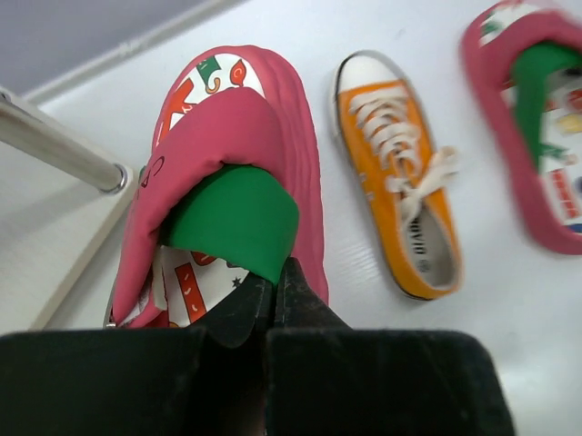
### With y pointing up, when moving the mouse from the flip-flop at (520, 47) to the orange sneaker, is the vertical offset negative or positive?
A) negative
B) positive
A

### If the flip-flop slid into the orange sneaker, which way would the orange sneaker get knocked from the camera's view, right or left?
A) left
B) right
A

### Suppose the frame were flipped horizontally; would the flip-flop then be leftward of the orange sneaker?
A) yes
B) no
A

### Which of the orange sneaker or the flip-flop has the larger y coordinate if y increases upward in the image?
A) the orange sneaker
B) the flip-flop
B

